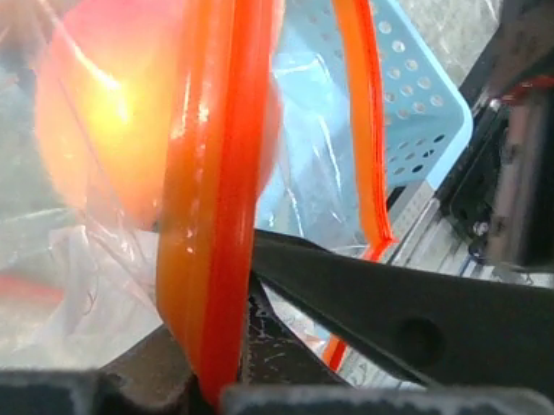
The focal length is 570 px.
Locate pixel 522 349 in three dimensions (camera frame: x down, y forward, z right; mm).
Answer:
(19, 75, 32)

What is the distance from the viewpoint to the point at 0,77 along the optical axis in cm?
28.8

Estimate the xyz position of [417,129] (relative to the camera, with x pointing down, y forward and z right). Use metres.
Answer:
(-0.053, 0.386, 0.095)

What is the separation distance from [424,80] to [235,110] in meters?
0.308

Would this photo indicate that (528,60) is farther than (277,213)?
No

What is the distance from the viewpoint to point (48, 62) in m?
0.287

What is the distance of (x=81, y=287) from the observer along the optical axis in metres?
0.299

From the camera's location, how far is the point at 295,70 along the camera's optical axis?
399 millimetres

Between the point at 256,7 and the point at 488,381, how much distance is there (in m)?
0.062

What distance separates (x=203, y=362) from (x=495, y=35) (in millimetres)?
522

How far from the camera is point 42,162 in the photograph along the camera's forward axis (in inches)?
11.65

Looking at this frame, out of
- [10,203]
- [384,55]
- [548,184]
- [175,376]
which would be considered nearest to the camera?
[175,376]

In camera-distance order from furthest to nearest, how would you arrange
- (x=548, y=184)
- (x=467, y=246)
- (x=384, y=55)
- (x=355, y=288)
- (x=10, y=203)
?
(x=467, y=246) → (x=384, y=55) → (x=10, y=203) → (x=548, y=184) → (x=355, y=288)

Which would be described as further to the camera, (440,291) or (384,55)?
(384,55)

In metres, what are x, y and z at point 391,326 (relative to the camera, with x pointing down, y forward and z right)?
(0.020, 0.094, 0.019)

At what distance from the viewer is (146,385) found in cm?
7.5

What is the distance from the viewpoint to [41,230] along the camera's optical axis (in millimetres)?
297

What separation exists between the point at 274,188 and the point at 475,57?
9.80 inches

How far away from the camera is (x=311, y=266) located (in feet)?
0.354

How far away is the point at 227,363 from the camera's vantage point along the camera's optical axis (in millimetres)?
85

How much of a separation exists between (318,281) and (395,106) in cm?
30.9

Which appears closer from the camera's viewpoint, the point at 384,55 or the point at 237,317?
the point at 237,317
